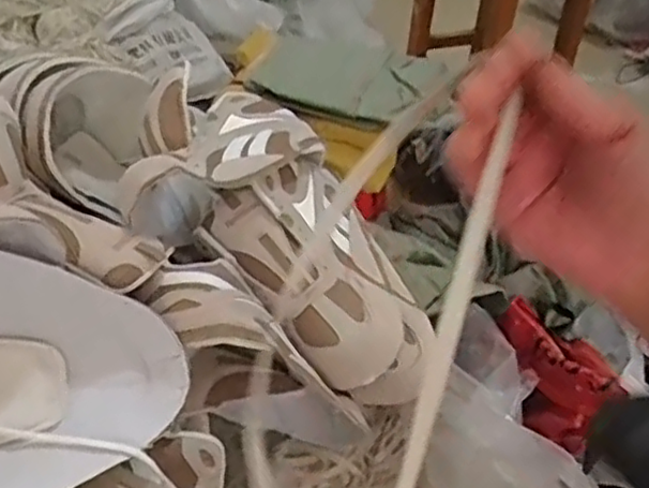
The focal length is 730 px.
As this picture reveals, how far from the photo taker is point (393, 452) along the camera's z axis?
0.734 meters

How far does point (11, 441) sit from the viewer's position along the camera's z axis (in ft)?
1.593

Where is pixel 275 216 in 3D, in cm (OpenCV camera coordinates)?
(-4.5, -2.6, 66.7)

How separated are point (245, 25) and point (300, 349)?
1127 millimetres

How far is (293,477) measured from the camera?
27.54 inches

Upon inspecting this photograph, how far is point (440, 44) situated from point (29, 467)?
148.0cm

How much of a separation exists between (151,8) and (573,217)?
1168mm

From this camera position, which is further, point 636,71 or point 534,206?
point 636,71

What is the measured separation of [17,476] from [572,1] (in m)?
1.269

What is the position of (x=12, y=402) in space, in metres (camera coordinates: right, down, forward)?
(-0.220, 0.112, 0.507)

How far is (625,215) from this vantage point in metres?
0.289

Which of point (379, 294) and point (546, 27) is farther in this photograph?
point (546, 27)

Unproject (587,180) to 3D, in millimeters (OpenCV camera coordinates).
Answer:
(106, -25, 295)

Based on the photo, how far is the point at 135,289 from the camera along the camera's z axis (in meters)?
0.565

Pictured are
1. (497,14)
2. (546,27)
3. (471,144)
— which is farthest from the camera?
(546,27)

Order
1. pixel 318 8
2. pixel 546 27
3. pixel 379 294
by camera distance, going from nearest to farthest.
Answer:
pixel 379 294 → pixel 318 8 → pixel 546 27

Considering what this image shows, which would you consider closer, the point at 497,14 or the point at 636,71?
the point at 497,14

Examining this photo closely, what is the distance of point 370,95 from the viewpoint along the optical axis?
993 millimetres

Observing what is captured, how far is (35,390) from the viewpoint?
1.677 feet

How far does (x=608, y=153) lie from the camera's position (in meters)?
0.292

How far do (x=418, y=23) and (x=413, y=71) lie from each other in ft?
1.713

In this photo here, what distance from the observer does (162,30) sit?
1.329 metres

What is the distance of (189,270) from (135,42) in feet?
2.808
